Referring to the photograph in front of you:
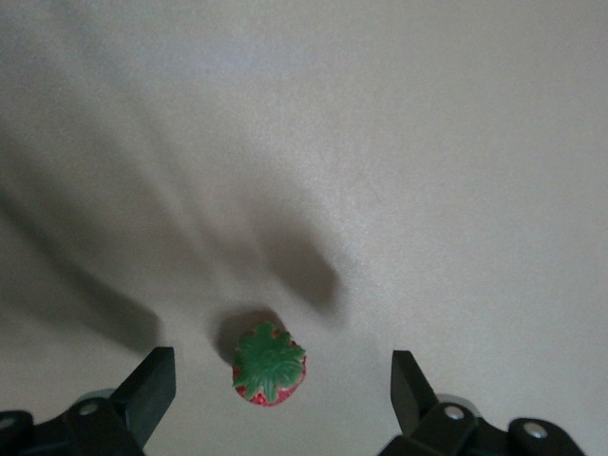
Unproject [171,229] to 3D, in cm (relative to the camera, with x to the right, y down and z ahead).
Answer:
(-5.2, -0.1, 14.2)

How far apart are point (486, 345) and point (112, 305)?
0.622 feet

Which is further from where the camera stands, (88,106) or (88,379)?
(88,379)

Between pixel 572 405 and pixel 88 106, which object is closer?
pixel 88 106

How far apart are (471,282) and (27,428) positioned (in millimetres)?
184

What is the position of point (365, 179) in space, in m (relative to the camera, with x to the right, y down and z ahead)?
(0.024, -0.022, 0.155)

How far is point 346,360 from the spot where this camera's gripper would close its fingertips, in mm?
35

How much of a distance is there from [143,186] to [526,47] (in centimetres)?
16.5

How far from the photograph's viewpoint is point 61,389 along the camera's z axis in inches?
5.95

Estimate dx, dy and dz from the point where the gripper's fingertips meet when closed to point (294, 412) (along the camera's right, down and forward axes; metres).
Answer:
(0.004, 0.029, 0.021)

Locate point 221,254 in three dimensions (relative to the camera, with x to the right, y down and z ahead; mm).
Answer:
(-35, 9, 150)

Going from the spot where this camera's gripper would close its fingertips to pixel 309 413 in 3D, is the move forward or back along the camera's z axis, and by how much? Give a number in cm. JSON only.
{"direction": "forward", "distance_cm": 2.4}

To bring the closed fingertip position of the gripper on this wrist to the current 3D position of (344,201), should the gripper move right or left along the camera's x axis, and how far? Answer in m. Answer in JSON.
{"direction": "right", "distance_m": 0.026}

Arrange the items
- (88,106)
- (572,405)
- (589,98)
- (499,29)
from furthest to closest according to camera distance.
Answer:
1. (572,405)
2. (589,98)
3. (499,29)
4. (88,106)

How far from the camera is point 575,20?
15.5 centimetres

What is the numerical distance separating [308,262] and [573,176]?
0.456ft

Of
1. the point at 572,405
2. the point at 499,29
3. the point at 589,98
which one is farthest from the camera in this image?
the point at 572,405

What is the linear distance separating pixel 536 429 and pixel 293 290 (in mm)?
98

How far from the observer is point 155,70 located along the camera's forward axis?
12.4cm

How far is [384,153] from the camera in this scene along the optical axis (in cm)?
15.3

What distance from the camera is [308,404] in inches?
7.31

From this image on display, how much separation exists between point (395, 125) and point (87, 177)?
11.8 centimetres

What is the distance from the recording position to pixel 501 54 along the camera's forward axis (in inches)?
5.97

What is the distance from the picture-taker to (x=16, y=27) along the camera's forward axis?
4.39 inches

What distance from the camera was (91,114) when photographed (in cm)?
12.3

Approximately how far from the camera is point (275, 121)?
13.9cm

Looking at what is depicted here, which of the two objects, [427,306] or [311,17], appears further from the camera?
[427,306]
